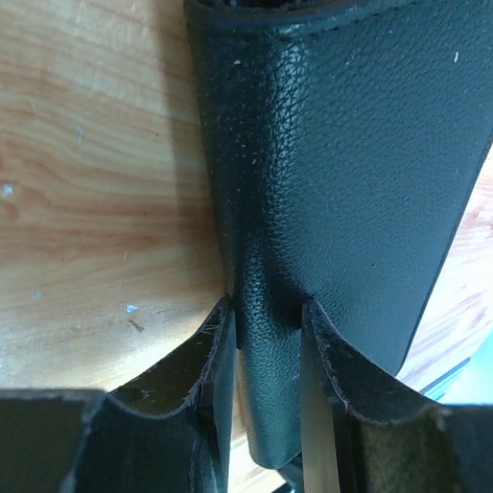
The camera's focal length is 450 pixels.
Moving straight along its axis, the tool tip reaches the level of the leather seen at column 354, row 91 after 0.7 inches.
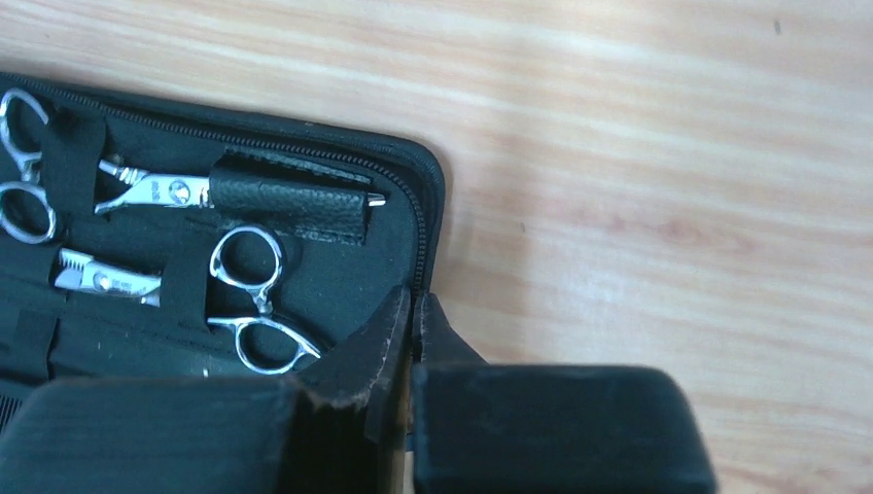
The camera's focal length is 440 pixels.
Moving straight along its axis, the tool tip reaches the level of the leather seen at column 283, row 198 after 0.9 inches.
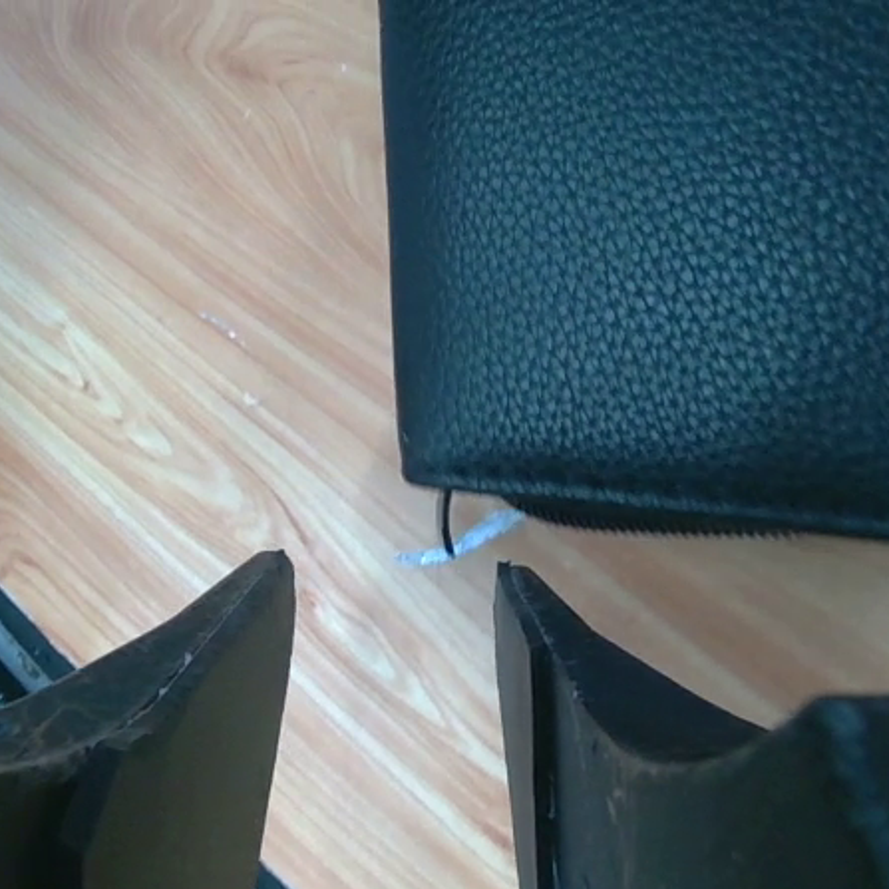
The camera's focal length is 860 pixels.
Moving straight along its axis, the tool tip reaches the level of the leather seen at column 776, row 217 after 0.8 inches.
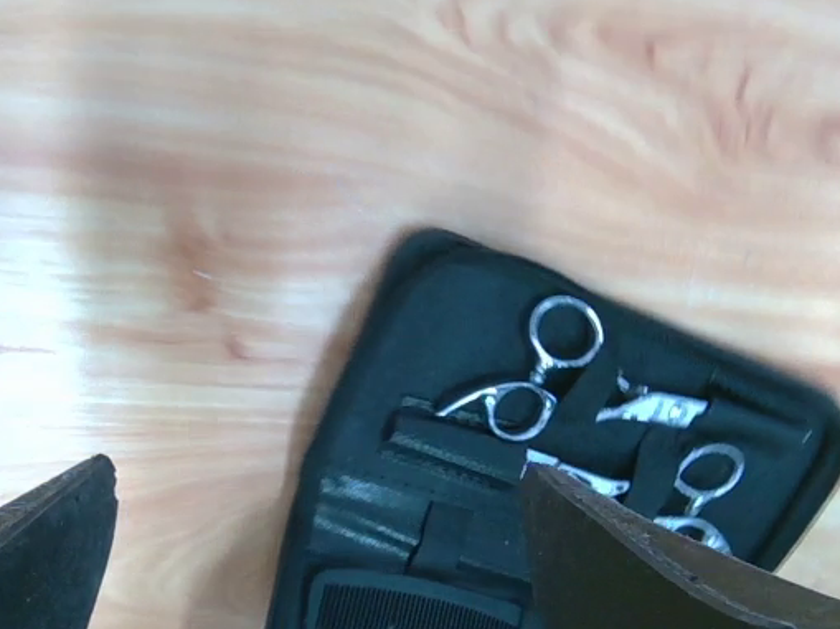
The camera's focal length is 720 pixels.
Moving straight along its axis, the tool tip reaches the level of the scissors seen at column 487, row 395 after 3.3 inches.
